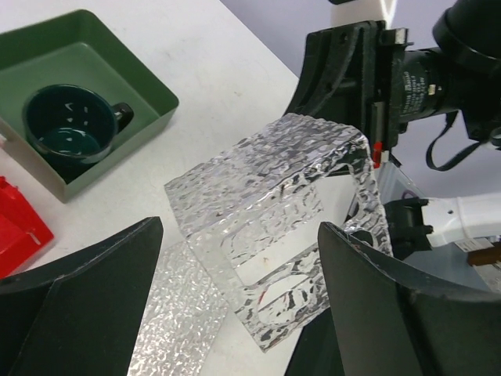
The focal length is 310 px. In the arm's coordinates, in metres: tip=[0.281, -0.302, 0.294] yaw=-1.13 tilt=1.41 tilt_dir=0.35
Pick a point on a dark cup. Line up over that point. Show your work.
Dark cup: at (72, 125)
Where the gripper would land: (238, 226)
Offset right in the image ≈ -0.114 m
Offset up in the image ≈ 0.197 m
Image right, in the arm's axes = (cos(yaw), sin(yaw)) = (cos(-1.13), sin(-1.13)) = (0.427, -0.904)
Image up, in the arm's axes = (-sin(yaw), cos(yaw)) = (0.904, 0.427)
Move = offset right × image right + offset up × image up = -0.114 × (0.427, -0.904) + 0.197 × (0.904, 0.427) = (0.129, 0.187) m
Target = tip + move = (0.281, -0.302) + (0.129, 0.187) = (0.410, -0.115) m
Length of the move = √(0.129² + 0.187²) = 0.227 m
Already lined up (within 0.02 m)? 0.227 ≥ 0.02, so no
